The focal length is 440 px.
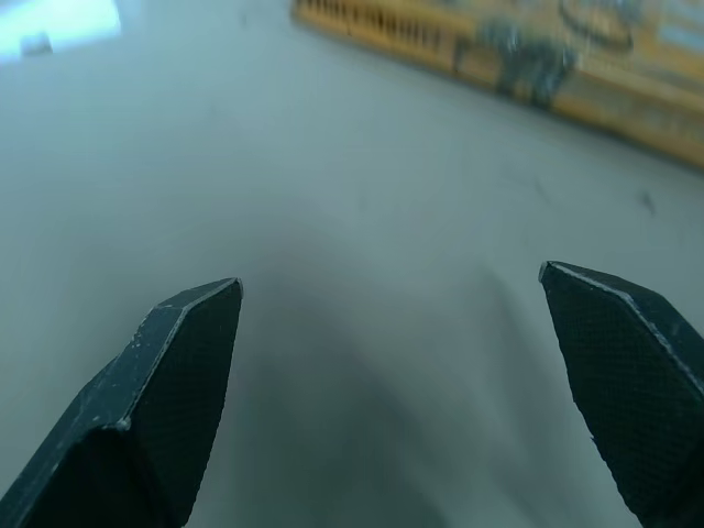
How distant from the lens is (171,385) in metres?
0.066

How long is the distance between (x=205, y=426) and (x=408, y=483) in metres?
0.048

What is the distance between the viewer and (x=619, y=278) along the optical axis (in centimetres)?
7.9

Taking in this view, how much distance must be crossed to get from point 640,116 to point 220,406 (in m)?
0.190

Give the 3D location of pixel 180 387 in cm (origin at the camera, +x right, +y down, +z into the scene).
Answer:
(-2.7, 2.0, 6.9)

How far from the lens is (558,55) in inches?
6.81

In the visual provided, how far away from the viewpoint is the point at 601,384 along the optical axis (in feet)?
0.259

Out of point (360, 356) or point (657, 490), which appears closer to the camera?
point (657, 490)

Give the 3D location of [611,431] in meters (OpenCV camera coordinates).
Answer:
(0.046, 0.029, 0.076)

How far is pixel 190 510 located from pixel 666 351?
78mm

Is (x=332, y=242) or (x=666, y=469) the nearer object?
(x=666, y=469)

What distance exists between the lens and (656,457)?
65mm

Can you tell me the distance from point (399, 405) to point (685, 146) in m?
0.164

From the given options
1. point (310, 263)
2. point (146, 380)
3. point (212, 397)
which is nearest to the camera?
point (146, 380)

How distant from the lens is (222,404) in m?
0.088

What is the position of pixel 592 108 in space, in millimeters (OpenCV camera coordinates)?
(100, -66, 179)

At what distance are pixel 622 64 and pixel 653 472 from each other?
0.552ft

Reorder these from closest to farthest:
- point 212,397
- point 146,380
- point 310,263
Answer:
point 146,380
point 212,397
point 310,263

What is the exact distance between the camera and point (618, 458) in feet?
0.239

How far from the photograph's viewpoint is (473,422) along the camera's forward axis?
106 mm

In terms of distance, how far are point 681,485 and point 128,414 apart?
0.077 meters

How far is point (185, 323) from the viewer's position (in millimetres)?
71

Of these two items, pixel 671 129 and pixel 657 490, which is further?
pixel 671 129
